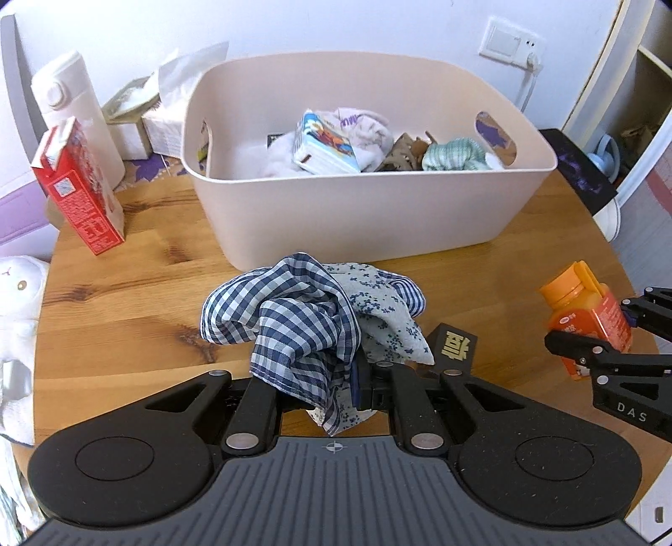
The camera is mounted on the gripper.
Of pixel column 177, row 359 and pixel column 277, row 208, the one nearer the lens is pixel column 277, row 208.
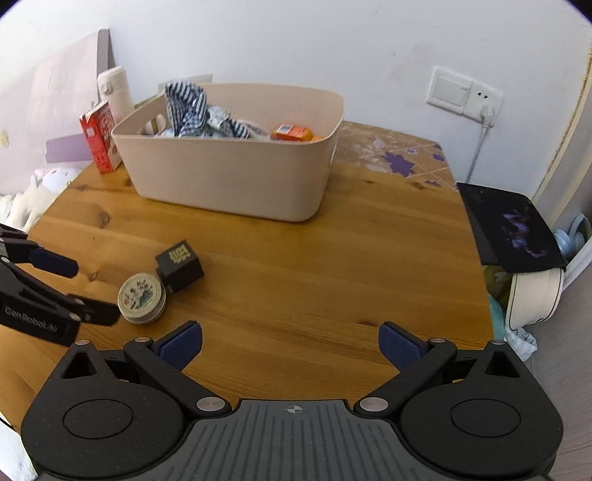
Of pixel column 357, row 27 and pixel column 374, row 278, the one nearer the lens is pixel column 374, row 278.
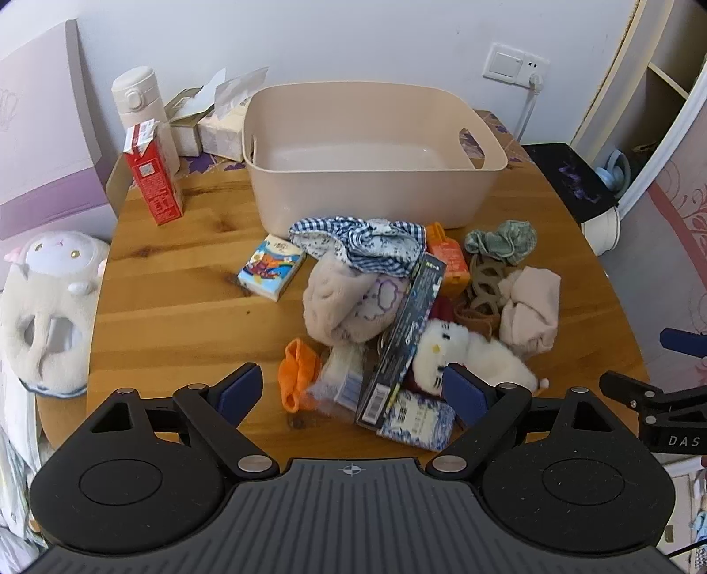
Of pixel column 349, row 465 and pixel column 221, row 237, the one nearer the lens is pixel column 349, row 465.
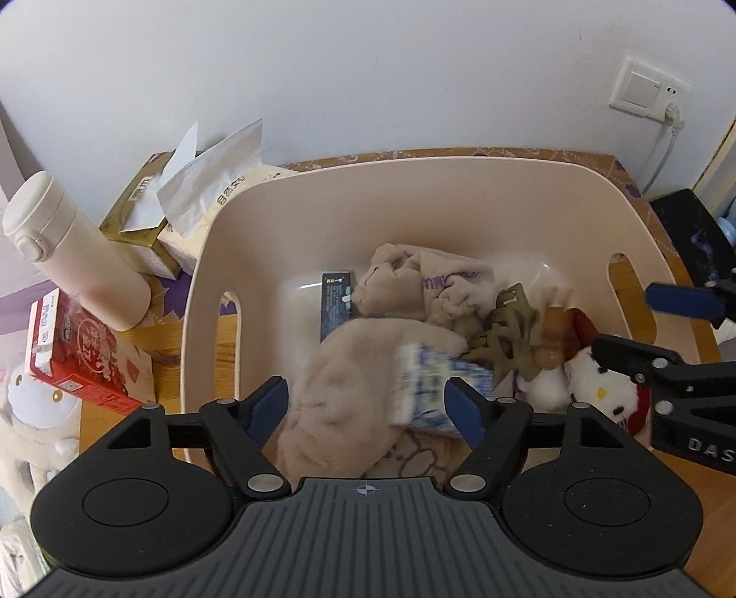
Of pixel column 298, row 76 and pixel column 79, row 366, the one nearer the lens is pixel column 79, row 366.
